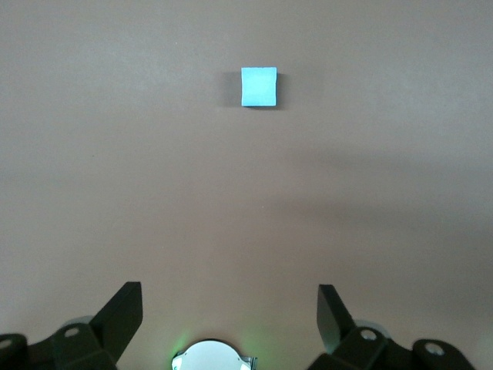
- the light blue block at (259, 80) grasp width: 2.2 in.
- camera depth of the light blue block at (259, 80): 19.4 in.
